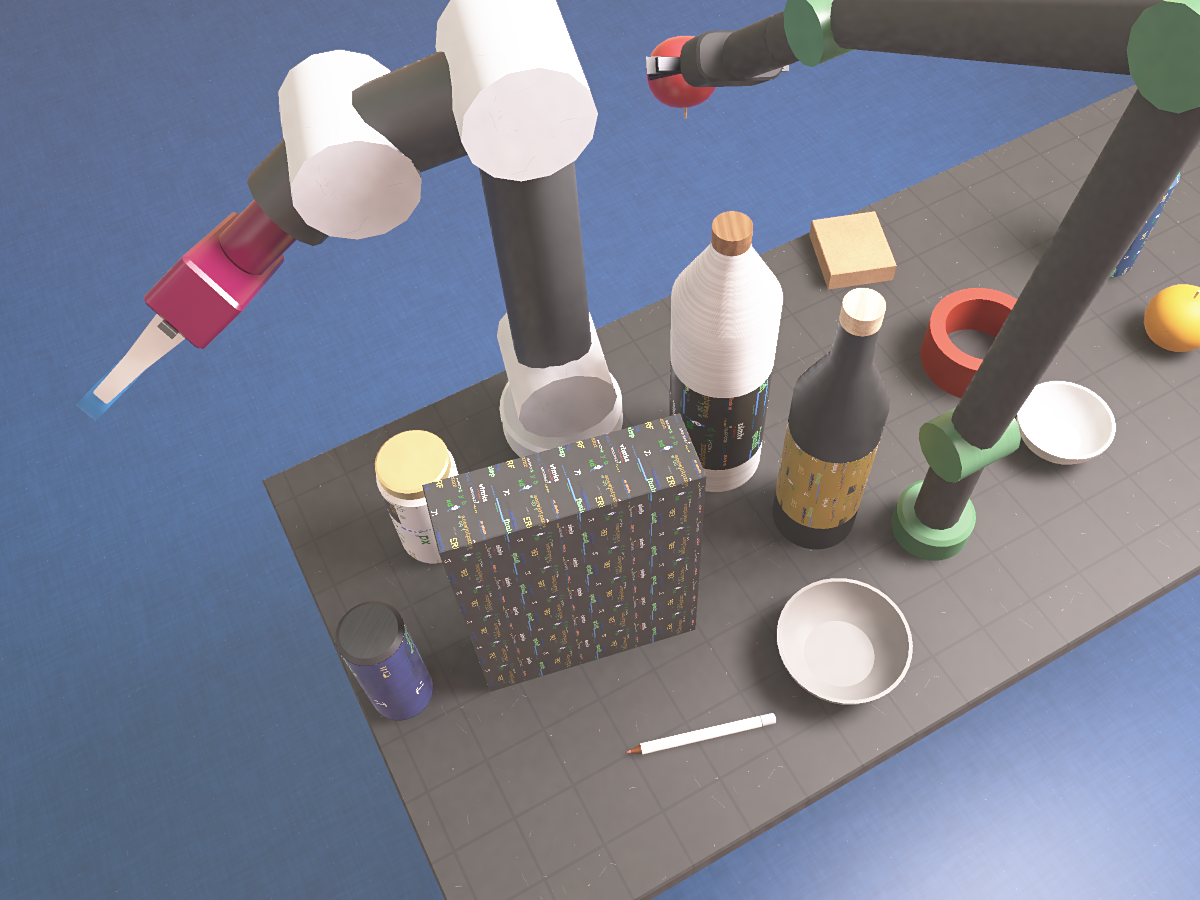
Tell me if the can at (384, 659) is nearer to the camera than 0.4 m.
no
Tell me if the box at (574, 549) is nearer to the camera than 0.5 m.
no
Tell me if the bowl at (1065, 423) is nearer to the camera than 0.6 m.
no
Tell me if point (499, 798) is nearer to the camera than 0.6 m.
no
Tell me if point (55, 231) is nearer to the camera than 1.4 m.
no
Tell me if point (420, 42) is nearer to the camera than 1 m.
no
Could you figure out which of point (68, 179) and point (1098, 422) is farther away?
point (68, 179)
